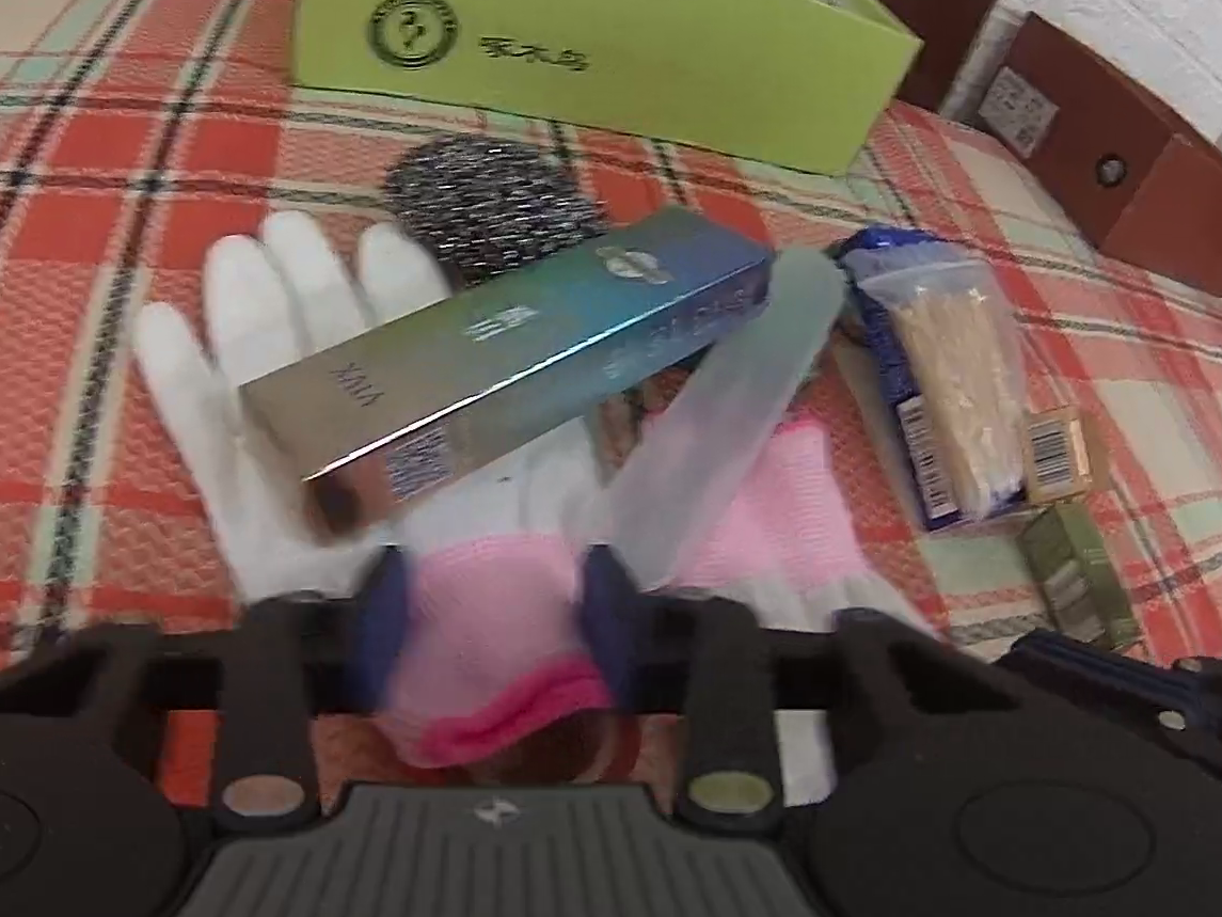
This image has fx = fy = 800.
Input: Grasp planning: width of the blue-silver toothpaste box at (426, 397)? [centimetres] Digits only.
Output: 4.2
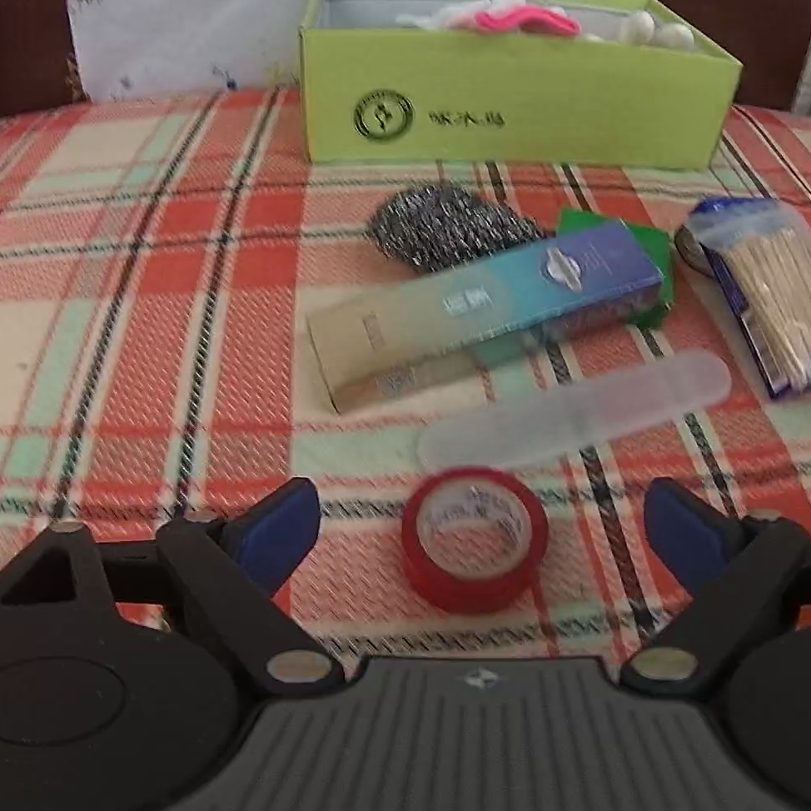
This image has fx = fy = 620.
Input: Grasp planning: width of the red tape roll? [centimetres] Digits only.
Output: 4.6
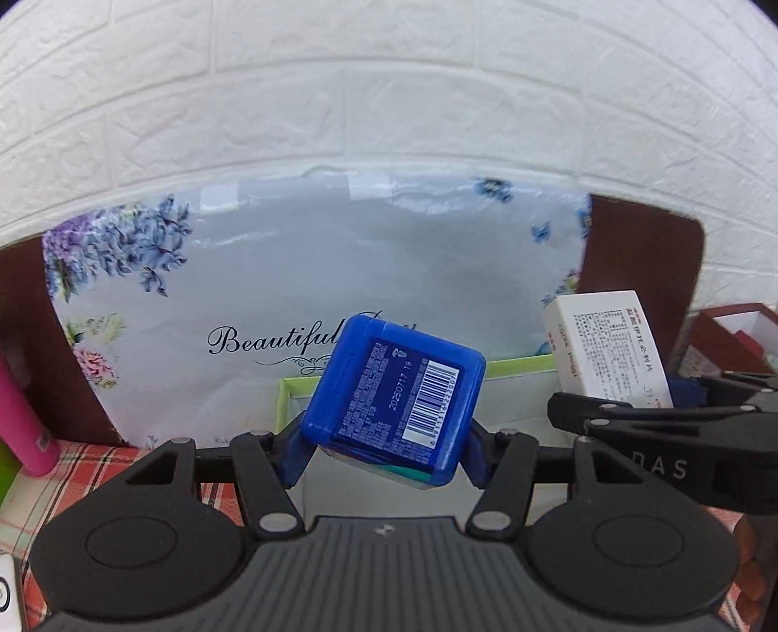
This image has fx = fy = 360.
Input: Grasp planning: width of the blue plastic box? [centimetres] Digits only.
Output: 5.2
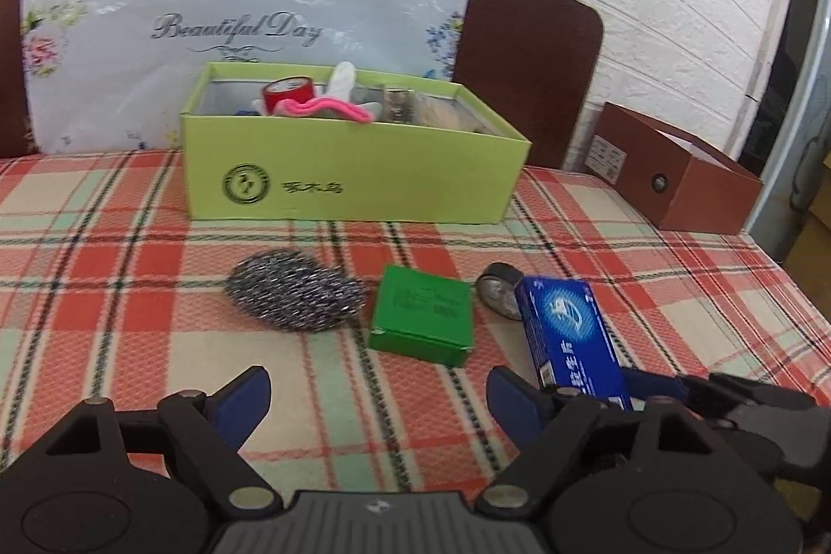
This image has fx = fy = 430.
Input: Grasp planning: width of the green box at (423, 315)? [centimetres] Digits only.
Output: 6.1
